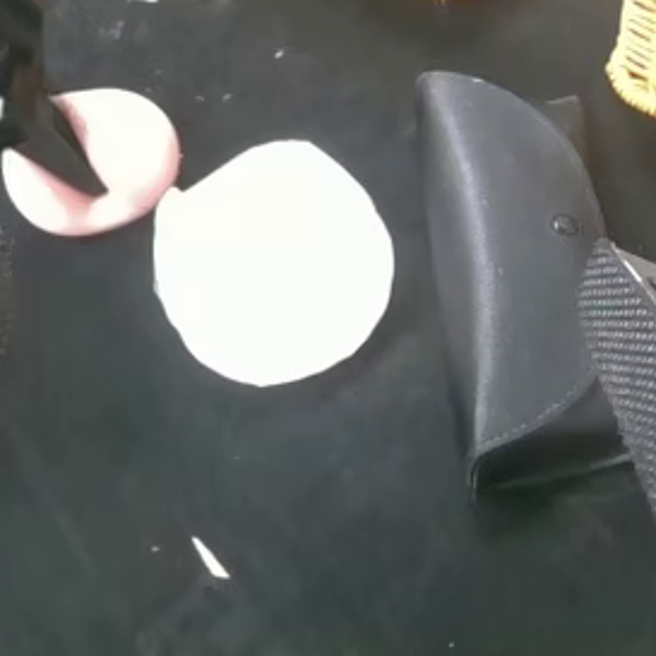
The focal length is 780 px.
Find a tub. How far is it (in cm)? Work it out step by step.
Location: (272, 255)
Edges: (173, 323), (377, 209)
Apparent size = √((377 − 173)² + (323 − 209)²) = 234 px
Actual size ≈ 10.2 cm
Distance from the camera = focal length × actual size ÷ apparent size = 780 × 10.2 ÷ 234 = 34.0 cm
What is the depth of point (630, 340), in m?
0.11
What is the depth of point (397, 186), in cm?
36.4
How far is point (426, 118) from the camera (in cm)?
33.8
